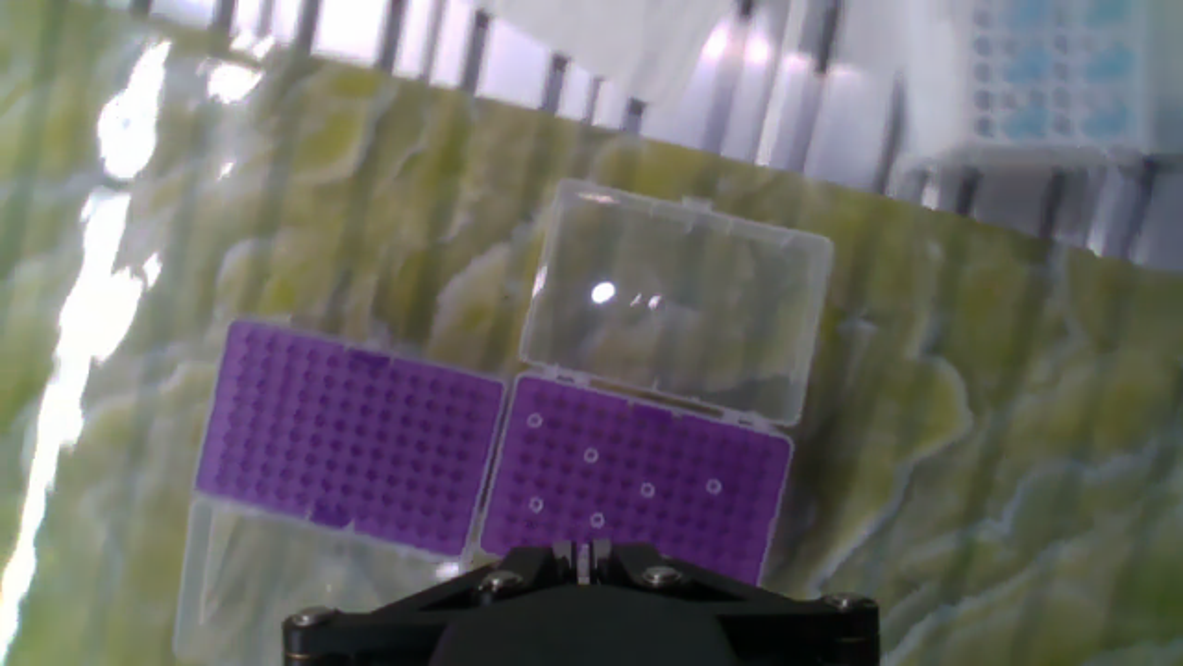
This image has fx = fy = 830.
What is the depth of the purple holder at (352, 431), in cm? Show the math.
Real size ≈ 12.0 cm
Edges: (213, 405), (483, 471)
Apparent size = sqrt((483 - 213)^2 + (471 - 405)^2) = 278 px
Depth = focal length * real size / apparent size = 830 * 12.0 / 278 = 35.8 cm
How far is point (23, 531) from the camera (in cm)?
41.3
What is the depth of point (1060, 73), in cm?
32.9
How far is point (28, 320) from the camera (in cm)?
40.6
